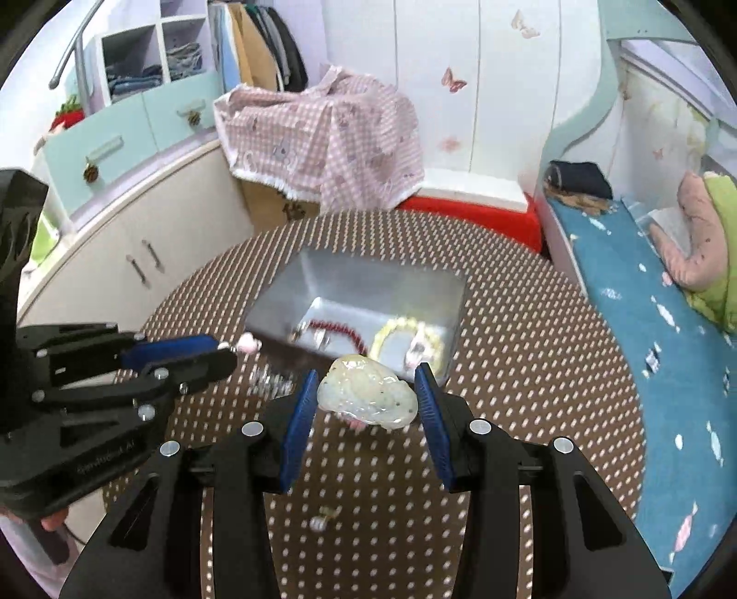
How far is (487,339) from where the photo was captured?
24.8 centimetres

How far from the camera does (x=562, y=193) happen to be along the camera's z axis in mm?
1010

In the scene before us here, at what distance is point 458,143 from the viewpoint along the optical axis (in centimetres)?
127.0

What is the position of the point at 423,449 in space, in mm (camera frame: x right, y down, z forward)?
(44, 105, 187)

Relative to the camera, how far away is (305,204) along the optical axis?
96.2 cm

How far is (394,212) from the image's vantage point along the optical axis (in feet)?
1.366

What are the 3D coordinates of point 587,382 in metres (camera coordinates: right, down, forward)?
(0.210, 0.071, 0.201)

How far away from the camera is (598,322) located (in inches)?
9.58

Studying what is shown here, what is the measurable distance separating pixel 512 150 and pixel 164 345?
5.332 ft

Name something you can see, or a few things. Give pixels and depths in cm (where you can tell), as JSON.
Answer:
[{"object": "silver chain", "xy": [271, 383]}, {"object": "gold fitting", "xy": [322, 519], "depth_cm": 15.2}]

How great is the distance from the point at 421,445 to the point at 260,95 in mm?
1168

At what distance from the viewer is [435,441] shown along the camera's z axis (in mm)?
79

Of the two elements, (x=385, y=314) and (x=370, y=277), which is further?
(x=385, y=314)

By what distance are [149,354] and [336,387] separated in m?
0.103

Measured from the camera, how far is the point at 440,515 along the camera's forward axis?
5.92 inches

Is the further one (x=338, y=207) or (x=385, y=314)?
(x=338, y=207)

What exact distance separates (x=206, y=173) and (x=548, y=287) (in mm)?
1022

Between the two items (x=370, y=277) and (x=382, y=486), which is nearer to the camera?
(x=382, y=486)
